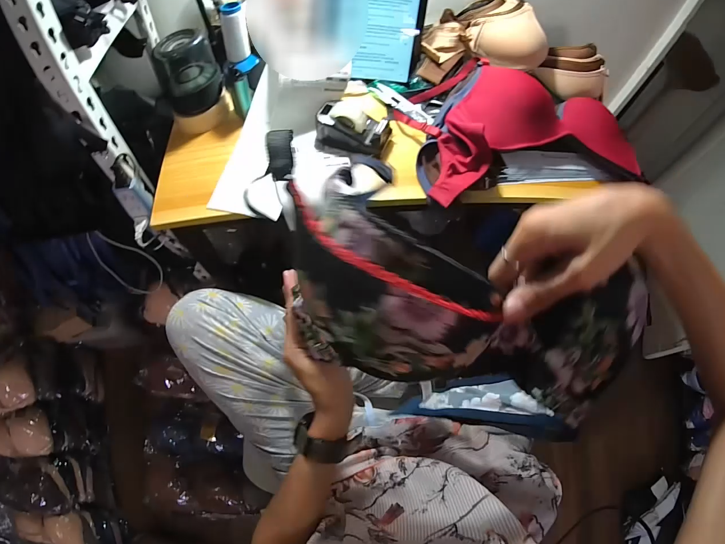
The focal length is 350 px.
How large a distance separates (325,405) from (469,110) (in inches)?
16.31

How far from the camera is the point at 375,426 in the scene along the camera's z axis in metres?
0.44

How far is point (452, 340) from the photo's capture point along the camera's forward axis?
0.17 meters

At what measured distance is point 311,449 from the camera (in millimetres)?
296

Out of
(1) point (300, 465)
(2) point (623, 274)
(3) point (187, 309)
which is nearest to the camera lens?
(2) point (623, 274)

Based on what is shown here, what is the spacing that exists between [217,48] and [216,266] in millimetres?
388

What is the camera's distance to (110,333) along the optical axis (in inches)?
29.89

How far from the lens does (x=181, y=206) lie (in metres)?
0.42

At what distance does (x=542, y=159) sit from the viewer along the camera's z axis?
48.1 cm

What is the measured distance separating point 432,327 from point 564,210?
0.342ft

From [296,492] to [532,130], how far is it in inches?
21.61

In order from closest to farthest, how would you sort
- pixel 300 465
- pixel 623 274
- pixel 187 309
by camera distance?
pixel 623 274 → pixel 300 465 → pixel 187 309

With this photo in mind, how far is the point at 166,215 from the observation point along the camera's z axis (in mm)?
412

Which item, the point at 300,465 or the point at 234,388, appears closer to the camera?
the point at 300,465

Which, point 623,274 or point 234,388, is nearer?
point 623,274

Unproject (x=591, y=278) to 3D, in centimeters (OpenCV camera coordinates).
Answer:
(13.2, 0.2, 17.2)

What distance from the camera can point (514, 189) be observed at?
0.46 metres

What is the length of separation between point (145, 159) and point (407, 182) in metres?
0.43

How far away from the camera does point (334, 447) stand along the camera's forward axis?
30.3cm

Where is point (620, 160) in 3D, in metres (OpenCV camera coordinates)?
(0.403, -0.182, 0.423)

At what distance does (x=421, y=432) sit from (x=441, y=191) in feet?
1.08

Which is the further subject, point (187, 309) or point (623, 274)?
point (187, 309)

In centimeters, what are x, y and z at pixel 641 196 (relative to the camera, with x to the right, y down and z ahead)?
(15.9, -4.6, 15.1)
